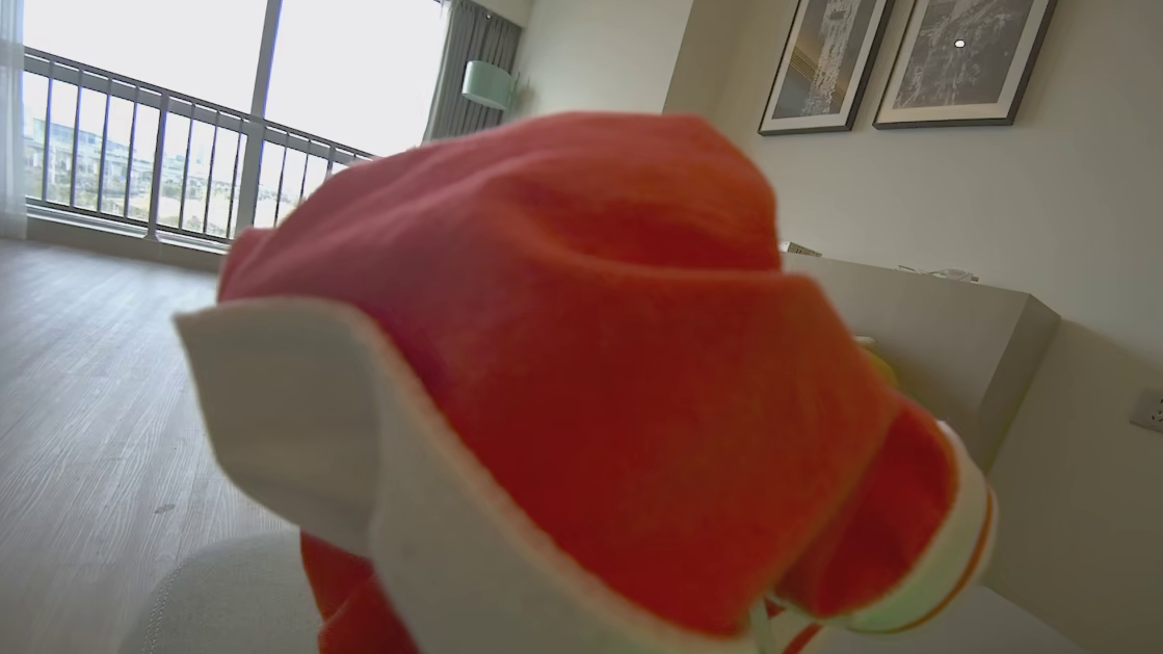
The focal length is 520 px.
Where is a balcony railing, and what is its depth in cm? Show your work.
Location: (146, 157)
Opposite edges: (162, 231), (201, 100)
Size in the image = √((201 - 162)² + (231 - 100)²) = 137 px
Actual size ≈ 77.8 cm
Depth = focal length × actual size / size in the image = 520 × 77.8 / 137 = 295.3 cm
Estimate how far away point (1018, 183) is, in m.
1.303
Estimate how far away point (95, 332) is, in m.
1.668
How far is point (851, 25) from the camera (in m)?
1.782
